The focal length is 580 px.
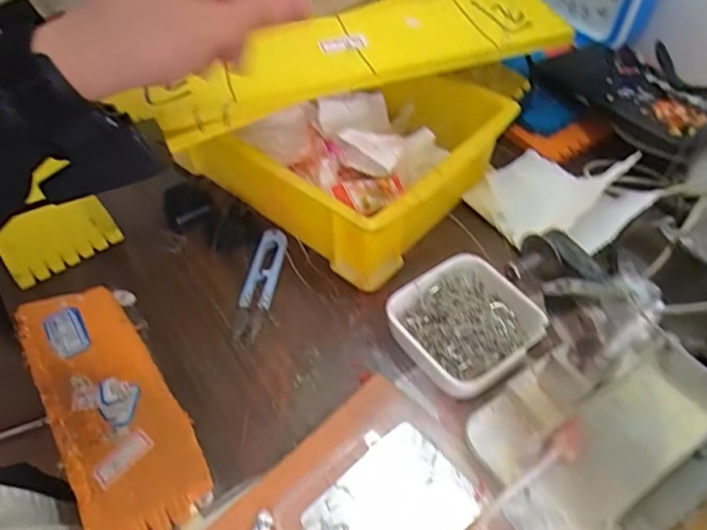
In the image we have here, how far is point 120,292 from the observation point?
0.42 m

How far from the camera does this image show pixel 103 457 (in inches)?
13.02

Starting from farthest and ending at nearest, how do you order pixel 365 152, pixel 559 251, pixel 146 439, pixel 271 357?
pixel 365 152 > pixel 271 357 > pixel 146 439 > pixel 559 251

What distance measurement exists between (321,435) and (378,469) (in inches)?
1.53

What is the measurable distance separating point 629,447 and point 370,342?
6.51 inches

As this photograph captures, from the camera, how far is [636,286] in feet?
0.85

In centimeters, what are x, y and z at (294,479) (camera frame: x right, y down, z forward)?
(-3.3, 12.1, 32.9)

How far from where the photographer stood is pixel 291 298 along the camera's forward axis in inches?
16.48

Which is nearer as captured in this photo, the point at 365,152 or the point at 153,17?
the point at 153,17

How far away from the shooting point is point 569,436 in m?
0.31

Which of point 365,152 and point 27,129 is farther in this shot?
point 365,152

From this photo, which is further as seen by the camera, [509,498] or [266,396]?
[266,396]

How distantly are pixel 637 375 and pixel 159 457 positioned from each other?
282mm

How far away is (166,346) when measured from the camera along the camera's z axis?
0.40 meters

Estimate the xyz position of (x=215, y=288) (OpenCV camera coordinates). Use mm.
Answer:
(-100, 17, 421)

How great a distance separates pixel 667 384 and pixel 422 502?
0.16 meters

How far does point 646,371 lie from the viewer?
342mm

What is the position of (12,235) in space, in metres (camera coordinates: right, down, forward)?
(-0.254, -0.022, 0.432)

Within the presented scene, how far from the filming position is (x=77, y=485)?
324 mm

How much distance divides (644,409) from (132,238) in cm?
38.0

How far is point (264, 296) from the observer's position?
41.5 cm

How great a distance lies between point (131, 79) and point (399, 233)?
0.616 feet

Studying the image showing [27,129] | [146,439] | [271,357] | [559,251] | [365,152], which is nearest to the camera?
[559,251]
